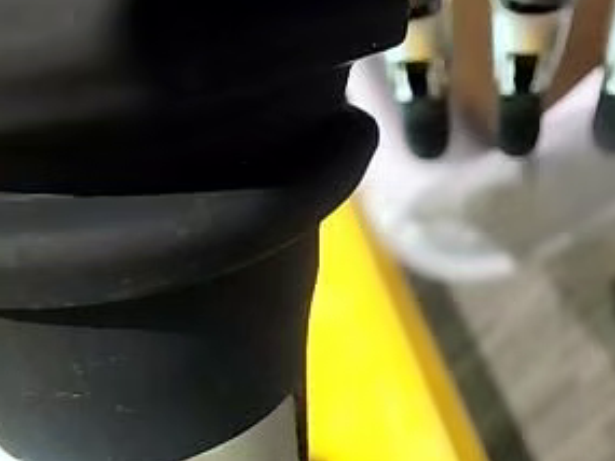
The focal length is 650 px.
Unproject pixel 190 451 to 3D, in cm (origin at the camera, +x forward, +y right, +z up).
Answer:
(8.1, -1.3, -2.6)

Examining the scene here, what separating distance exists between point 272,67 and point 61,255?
0.082 ft

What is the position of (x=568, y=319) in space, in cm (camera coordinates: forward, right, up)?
(63.5, 26.7, -9.3)

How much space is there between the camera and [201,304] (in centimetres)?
7.2

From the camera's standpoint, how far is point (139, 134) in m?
0.059

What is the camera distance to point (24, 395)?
7.8 cm

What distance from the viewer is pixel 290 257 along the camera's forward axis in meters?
0.077

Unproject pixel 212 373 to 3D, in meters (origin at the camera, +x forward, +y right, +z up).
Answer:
(0.077, -0.010, -0.016)

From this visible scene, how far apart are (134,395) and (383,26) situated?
0.048 metres

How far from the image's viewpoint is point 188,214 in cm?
6.3

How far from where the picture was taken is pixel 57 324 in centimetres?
7.1

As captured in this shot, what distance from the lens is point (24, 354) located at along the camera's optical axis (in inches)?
2.91

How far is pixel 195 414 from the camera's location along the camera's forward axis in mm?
79

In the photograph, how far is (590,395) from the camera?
59.3 centimetres
